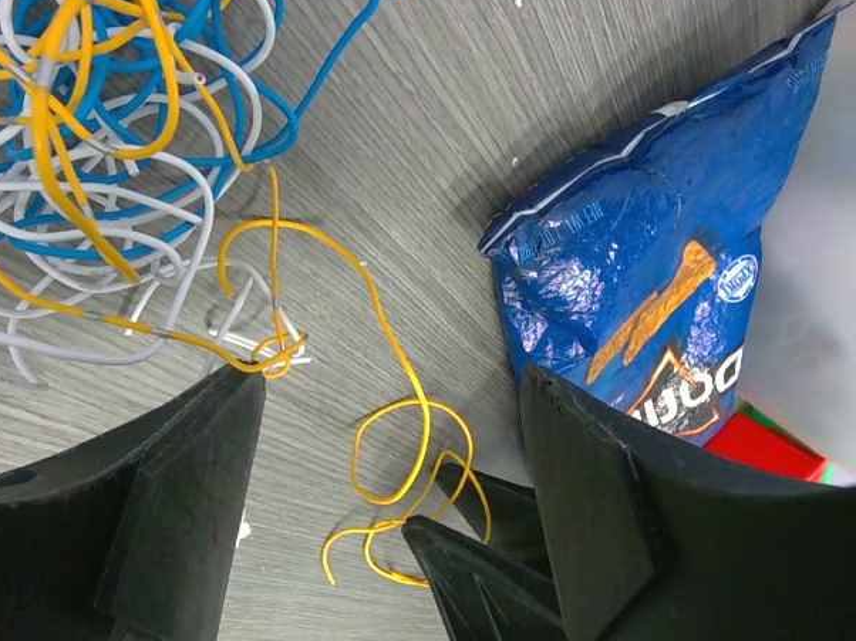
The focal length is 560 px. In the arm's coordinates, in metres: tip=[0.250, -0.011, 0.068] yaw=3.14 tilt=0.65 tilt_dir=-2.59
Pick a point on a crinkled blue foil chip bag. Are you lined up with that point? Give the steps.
Crinkled blue foil chip bag: at (626, 257)
Where the gripper would land if lowered straight down: (301, 284)
Error right in the picture: about 0.121 m
Error up in the picture: about -0.006 m (measured parallel to the ground, though from here the point appears above the landing spot)
Picture right, in the arm's axes = (cos(yaw), sin(yaw)) = (cos(3.14), sin(3.14)) = (-1.000, 0.002)
Picture up, in the arm's axes = (-sin(yaw), cos(yaw)) = (-0.002, -1.000)
Move = error right * picture right + error up * picture up = 0.121 * (-1.000, 0.002) + (-0.006) * (-0.002, -1.000) = (-0.121, 0.006) m
New position = tip + move = (0.250, -0.011) + (-0.121, 0.006) = (0.129, -0.005) m
Length of the move = sqrt((-0.121)^2 + 0.006^2) = 0.121 m
Lined up (within 0.02 m)? 0.121 >= 0.02, so no
